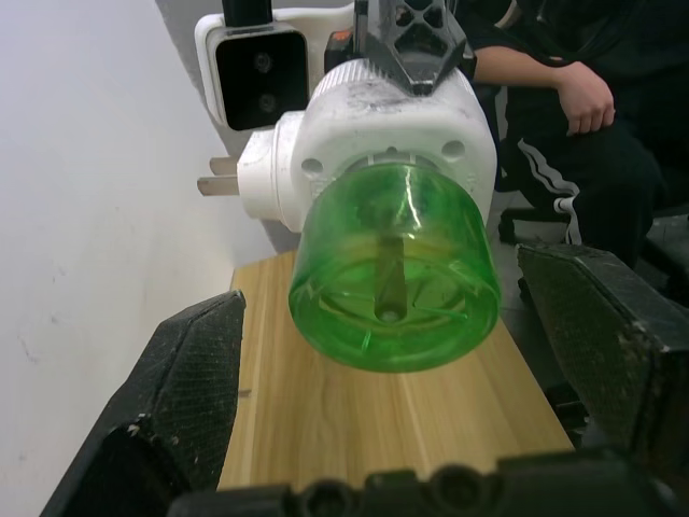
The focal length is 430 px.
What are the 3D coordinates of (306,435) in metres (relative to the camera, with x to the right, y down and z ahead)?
(-0.026, 0.120, 0.281)

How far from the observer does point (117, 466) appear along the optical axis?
6.0 centimetres

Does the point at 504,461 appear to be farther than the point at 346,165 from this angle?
No

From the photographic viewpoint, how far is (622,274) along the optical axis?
2.99 inches

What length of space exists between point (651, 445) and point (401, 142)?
0.080 m

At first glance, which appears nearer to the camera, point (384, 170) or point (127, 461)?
point (127, 461)

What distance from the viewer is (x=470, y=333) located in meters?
0.097

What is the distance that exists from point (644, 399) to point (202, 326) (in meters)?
0.076

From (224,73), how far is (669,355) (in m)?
0.171

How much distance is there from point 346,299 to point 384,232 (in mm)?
18

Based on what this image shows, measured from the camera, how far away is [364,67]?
0.124 m

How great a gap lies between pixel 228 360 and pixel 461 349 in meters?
0.052

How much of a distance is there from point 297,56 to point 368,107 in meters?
0.088

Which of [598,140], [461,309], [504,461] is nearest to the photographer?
[504,461]

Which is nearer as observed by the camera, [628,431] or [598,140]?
[628,431]

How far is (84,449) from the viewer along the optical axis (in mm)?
61

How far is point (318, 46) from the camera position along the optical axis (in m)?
0.184

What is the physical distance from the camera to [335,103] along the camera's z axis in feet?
0.368

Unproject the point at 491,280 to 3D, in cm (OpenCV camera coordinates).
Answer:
(3.2, 0.5, 9.3)

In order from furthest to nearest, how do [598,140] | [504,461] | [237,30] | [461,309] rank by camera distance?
1. [598,140]
2. [237,30]
3. [461,309]
4. [504,461]

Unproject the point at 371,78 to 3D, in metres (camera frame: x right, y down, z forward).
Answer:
(0.008, -0.050, 0.118)

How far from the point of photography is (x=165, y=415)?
2.52 inches

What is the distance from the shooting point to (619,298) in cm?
6.9
